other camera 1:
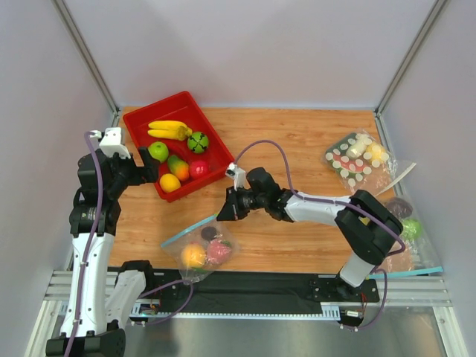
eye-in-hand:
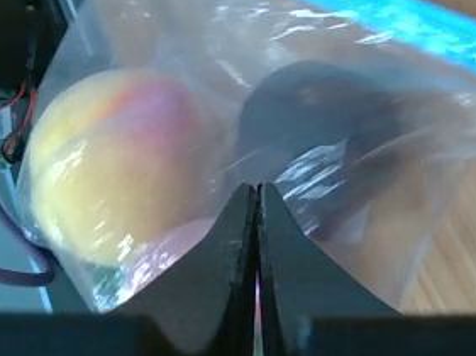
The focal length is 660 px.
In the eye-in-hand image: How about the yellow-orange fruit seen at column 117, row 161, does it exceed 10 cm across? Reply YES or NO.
NO
